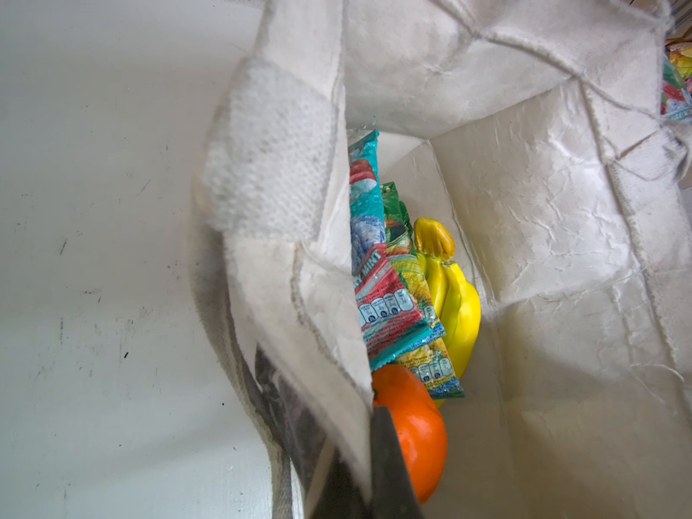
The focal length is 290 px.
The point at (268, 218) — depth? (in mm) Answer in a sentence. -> Seen from the camera, the point at (268, 218) lies at a depth of 70 millimeters.
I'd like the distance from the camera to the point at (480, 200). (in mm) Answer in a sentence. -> Along the camera's viewing axis, the point at (480, 200) is 236 millimeters out.
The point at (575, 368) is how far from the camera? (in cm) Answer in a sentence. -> The camera sees the point at (575, 368) at a depth of 21.0 centimeters.
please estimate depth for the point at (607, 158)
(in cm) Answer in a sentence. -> The distance between the lens and the point at (607, 158) is 15.8 centimeters.
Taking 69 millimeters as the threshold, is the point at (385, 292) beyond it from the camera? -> Yes
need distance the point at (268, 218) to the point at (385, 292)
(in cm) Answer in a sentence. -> The direct distance between the point at (268, 218) and the point at (385, 292) works out to 11.4 centimeters.
